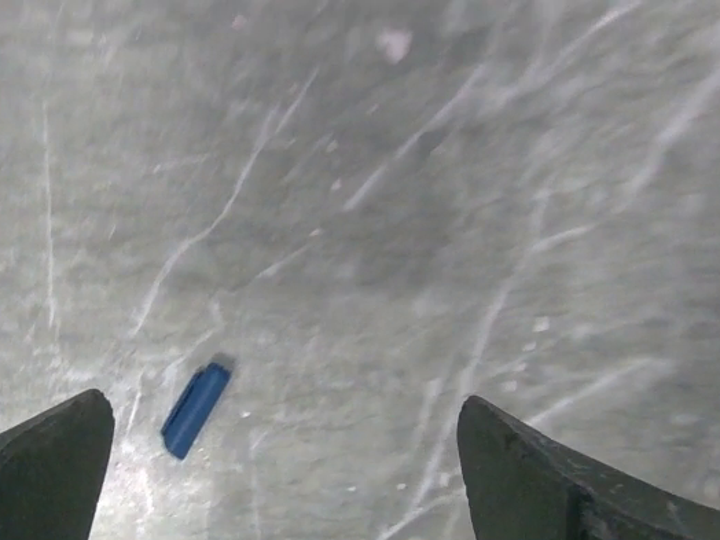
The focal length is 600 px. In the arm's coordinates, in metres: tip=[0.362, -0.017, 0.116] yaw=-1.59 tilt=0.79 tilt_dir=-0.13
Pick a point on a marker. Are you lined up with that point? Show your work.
Marker: at (190, 412)
Spot straight below the gripper: (266, 348)
Gap right in the picture ~ -0.032 m
Gap up in the picture ~ -0.028 m
Picture right, in the arm's axes = (cos(yaw), sin(yaw)) = (cos(-1.59), sin(-1.59)) = (-0.019, -1.000)
Picture up, in the arm's axes = (-sin(yaw), cos(yaw)) = (1.000, -0.019)
Move = gap right * picture right + gap up * picture up = -0.032 * (-0.019, -1.000) + (-0.028) * (1.000, -0.019) = (-0.027, 0.033) m
Target = tip + move = (0.362, -0.017) + (-0.027, 0.033) = (0.335, 0.016) m
Distance to move = sqrt((-0.027)**2 + 0.033**2) = 0.043 m
Lined up (within 0.02 m)? 0.043 >= 0.02, so no
